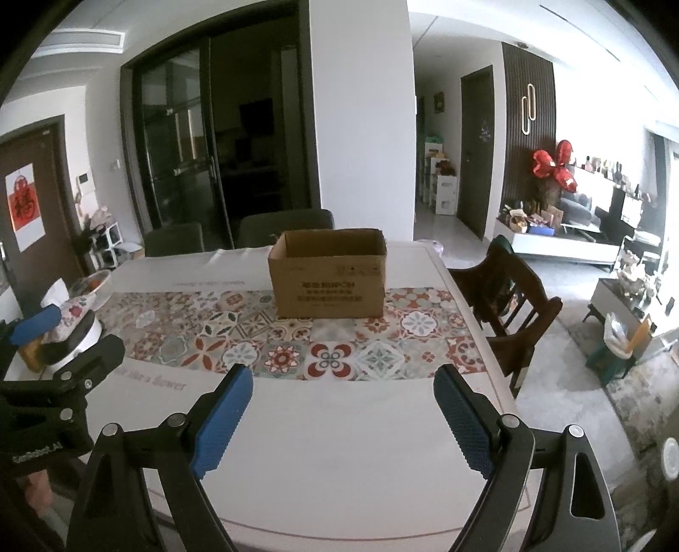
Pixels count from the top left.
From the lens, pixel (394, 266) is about seventy-five centimetres away.
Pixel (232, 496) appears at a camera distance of twenty-five centimetres.
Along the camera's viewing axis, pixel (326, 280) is fifty-one centimetres out.
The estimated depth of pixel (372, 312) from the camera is fifty-five centimetres.
